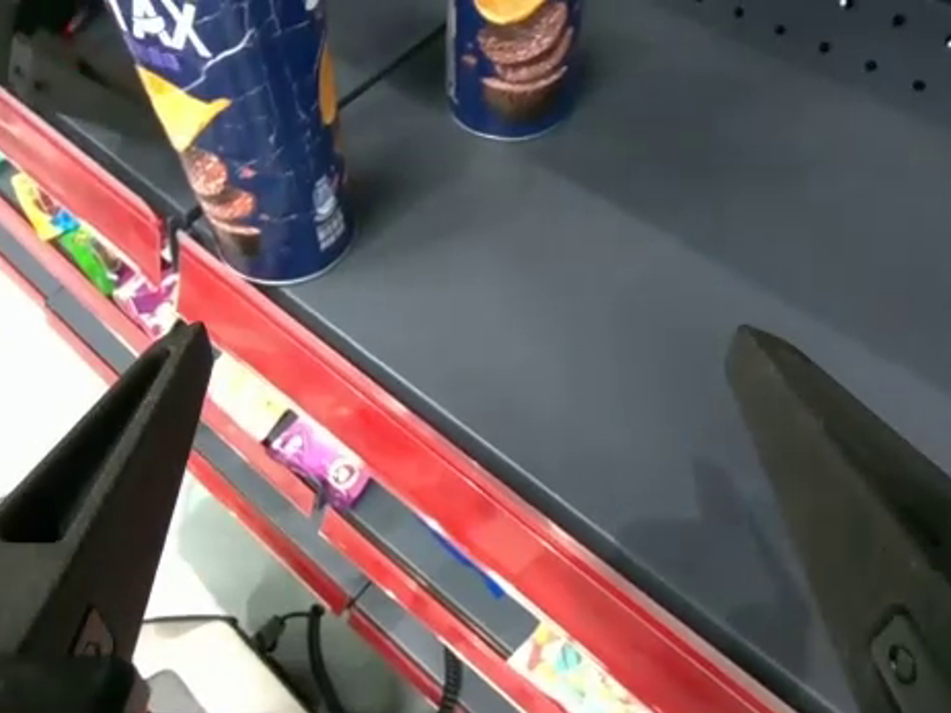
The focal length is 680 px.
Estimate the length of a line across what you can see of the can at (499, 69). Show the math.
Actual span ≈ 6.2 cm
Edge pixels: (446, 69), (576, 69)
Apparent span = 576 − 446 = 130 px
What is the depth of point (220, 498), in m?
1.13
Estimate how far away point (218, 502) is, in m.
1.15
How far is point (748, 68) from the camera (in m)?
0.36
